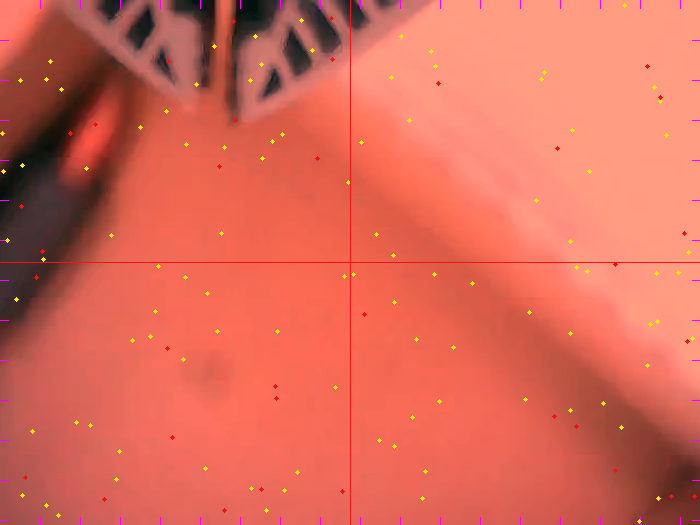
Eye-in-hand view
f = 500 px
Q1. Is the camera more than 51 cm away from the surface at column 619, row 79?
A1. No.

